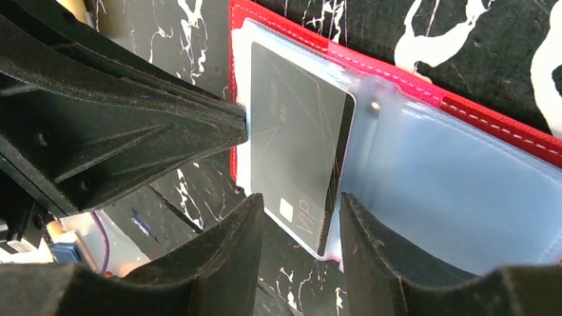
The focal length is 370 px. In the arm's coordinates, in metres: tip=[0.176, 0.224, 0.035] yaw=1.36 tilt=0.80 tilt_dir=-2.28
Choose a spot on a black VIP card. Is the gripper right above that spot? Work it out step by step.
Black VIP card: pixel (300, 115)
Going straight down, the gripper lands at: (319, 190)
Gap right in the image ≈ -0.010 m
Gap up in the image ≈ 0.031 m
Image right, in the arm's axes = (cos(yaw), sin(yaw)) = (cos(1.36), sin(1.36)) = (0.209, 0.978)
Image up, in the arm's axes = (-sin(yaw), cos(yaw)) = (-0.978, 0.209)
Move = gap right × image right + gap up × image up = -0.010 × (0.209, 0.978) + 0.031 × (-0.978, 0.209) = (-0.032, -0.003) m
Goal = tip + move = (0.176, 0.224) + (-0.032, -0.003) = (0.144, 0.221) m
Length of the move = √((-0.032)² + (-0.003)²) = 0.032 m
Lined up (within 0.02 m)? 0.032 ≥ 0.02, so no
